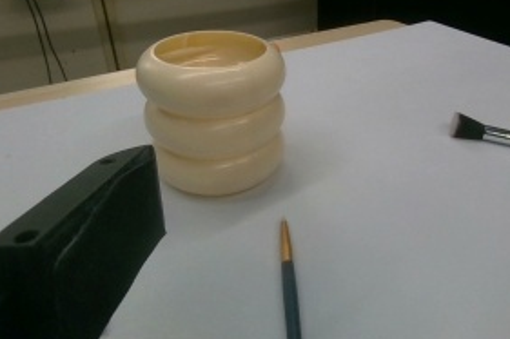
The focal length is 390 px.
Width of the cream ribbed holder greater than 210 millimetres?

no

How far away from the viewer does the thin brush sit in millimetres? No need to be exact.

368

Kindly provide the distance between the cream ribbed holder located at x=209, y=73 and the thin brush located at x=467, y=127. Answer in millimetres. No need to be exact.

247

